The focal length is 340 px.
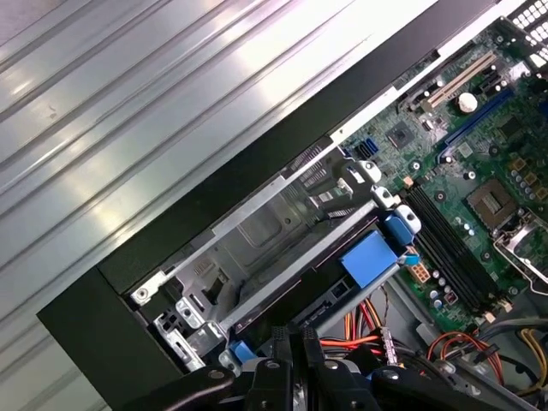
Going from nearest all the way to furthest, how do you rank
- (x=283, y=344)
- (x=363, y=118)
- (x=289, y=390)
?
(x=289, y=390), (x=283, y=344), (x=363, y=118)

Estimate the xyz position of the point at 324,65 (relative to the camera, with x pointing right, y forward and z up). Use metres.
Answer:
(0.053, 0.352, 0.151)

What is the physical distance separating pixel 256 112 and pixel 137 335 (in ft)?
0.818

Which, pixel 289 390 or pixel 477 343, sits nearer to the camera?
pixel 289 390

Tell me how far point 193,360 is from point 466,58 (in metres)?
0.367

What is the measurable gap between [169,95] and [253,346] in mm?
264

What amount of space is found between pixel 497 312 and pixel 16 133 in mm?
487

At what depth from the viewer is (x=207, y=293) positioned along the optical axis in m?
0.218

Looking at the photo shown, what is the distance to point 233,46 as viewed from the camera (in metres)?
0.346

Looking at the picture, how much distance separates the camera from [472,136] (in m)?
0.338

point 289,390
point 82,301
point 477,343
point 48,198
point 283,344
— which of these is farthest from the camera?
point 48,198

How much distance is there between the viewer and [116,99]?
335mm

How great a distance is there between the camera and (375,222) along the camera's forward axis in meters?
0.187

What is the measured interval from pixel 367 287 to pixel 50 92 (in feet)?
1.134

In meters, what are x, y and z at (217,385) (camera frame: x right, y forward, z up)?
(-0.017, 0.097, -0.051)

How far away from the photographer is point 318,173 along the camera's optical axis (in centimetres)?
25.2

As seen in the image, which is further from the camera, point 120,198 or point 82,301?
point 120,198

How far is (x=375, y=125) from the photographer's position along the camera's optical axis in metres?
0.331

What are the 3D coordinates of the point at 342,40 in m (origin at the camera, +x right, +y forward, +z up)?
(0.072, 0.354, 0.178)

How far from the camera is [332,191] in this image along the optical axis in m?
0.256

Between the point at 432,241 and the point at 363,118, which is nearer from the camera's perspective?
the point at 363,118

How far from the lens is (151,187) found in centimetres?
33.4

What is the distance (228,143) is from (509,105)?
11.41 inches
